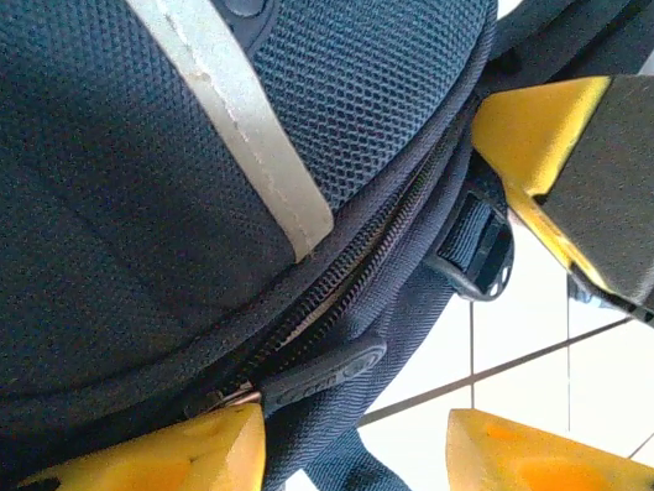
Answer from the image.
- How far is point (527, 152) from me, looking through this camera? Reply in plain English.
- Point (527, 152) lies at roughly 12.7 cm from the camera.
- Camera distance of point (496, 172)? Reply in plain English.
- By my estimate, point (496, 172) is 15.0 cm from the camera.
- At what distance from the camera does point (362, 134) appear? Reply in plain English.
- Along the camera's viewing axis, point (362, 134) is 8.8 cm out.
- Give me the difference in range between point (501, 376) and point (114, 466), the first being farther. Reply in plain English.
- Relative to the camera, point (501, 376) is deeper than point (114, 466) by 15.1 cm.
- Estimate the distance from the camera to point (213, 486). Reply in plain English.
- Looking through the camera, point (213, 486) is about 6.4 cm away.
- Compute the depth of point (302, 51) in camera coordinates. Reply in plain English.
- The distance between the camera and point (302, 51) comes out to 8.0 cm.
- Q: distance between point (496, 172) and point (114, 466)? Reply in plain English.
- The vector from point (496, 172) to point (114, 466) has a length of 12.7 cm.
